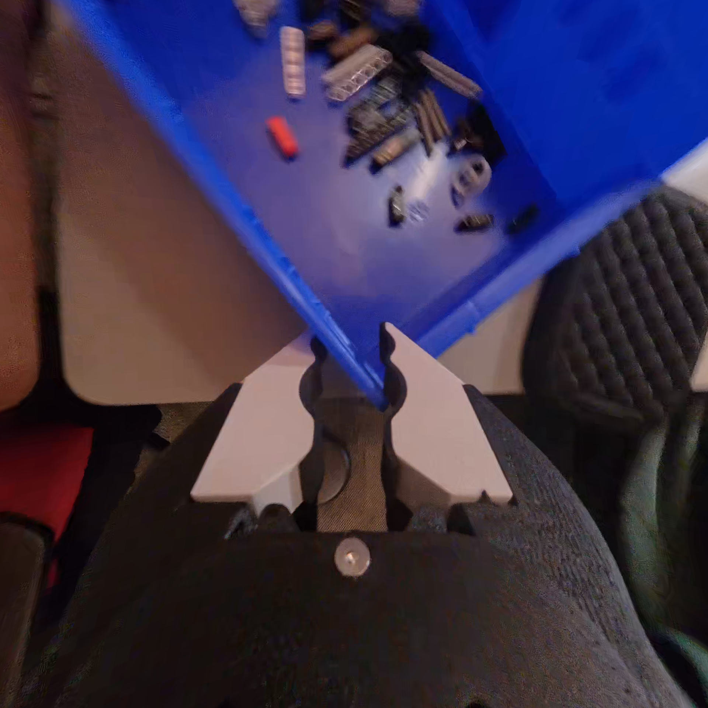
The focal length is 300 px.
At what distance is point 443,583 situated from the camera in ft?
0.155

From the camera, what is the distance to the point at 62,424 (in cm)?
34.0

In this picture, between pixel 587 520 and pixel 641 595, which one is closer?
pixel 587 520

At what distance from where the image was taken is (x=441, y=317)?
0.542 ft

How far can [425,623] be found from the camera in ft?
0.141

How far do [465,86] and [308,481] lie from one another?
257 millimetres

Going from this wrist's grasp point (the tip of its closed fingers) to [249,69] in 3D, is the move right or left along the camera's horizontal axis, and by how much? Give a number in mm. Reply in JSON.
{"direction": "left", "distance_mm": 65}

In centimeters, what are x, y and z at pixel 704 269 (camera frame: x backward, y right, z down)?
(-21.1, 24.9, -6.0)

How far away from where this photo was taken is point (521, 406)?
0.761 feet

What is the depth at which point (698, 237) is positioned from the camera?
0.210m

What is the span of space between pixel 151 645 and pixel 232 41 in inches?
10.82

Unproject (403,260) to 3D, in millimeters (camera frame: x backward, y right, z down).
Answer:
(-201, 33, -63)

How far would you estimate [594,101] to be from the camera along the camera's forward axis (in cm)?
16.0

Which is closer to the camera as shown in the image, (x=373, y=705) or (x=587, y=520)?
(x=373, y=705)

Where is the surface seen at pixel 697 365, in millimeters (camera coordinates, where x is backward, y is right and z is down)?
(-214, 247, 9)

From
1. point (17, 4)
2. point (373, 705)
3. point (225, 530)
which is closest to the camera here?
point (373, 705)

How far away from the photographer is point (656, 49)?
0.435 feet

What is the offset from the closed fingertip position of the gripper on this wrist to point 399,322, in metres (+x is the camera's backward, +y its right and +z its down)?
(-0.049, 0.031, -0.007)

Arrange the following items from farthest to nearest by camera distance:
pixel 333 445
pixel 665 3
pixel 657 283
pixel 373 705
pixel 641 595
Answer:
pixel 333 445 → pixel 641 595 → pixel 657 283 → pixel 665 3 → pixel 373 705

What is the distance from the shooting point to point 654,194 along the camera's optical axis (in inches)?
8.04

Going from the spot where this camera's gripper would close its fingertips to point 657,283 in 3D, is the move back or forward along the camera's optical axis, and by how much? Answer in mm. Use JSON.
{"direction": "forward", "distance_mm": 55}

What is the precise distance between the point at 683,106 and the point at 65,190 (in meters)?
0.329

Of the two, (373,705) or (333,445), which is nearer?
(373,705)

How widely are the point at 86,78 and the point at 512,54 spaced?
0.252m

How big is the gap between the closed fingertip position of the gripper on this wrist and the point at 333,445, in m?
0.910

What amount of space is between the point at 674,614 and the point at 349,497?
0.881m

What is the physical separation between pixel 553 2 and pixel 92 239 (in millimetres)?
280
